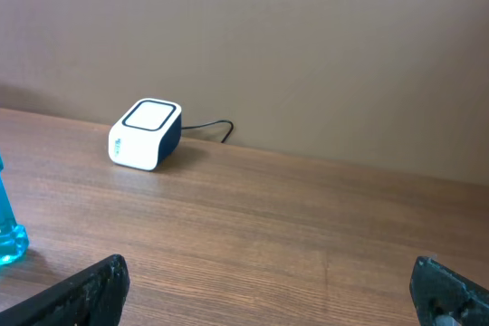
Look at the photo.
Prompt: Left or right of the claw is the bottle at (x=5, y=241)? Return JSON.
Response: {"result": "left"}

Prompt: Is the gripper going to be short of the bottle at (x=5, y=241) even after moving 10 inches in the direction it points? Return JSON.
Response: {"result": false}

